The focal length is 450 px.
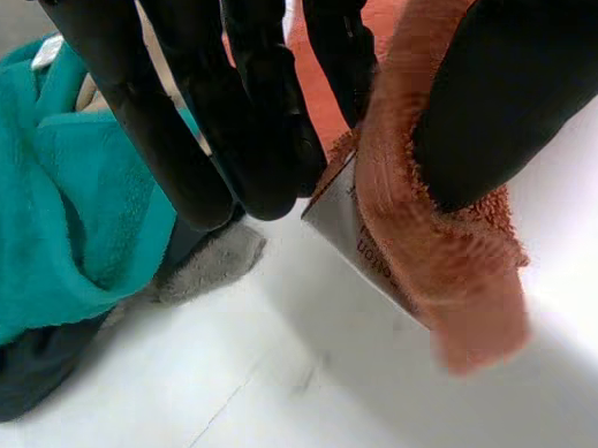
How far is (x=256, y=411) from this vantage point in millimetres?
229

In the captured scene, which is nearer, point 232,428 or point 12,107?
point 232,428

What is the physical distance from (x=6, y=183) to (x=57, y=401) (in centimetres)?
14.4

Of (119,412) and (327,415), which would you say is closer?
(327,415)

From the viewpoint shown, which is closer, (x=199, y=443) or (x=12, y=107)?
(x=199, y=443)

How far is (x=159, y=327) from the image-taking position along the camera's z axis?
0.931 feet

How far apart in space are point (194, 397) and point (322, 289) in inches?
3.64

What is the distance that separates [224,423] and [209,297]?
74 mm

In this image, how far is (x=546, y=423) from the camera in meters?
0.17

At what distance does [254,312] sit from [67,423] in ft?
0.47

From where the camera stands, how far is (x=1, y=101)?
324 mm

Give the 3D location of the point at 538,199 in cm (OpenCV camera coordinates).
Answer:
(10.8, -1.1, 19.8)

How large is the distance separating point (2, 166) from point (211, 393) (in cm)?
20.0

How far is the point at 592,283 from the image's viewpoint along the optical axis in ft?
0.58

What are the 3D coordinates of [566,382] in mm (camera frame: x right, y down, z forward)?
(103, 61, 168)

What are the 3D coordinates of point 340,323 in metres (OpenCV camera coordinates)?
(0.021, 0.050, 0.229)

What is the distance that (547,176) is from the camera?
201mm

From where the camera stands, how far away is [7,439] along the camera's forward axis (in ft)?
1.01

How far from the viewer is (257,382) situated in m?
0.24

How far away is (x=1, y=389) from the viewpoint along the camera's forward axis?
0.926 ft

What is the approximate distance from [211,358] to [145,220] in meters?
0.09
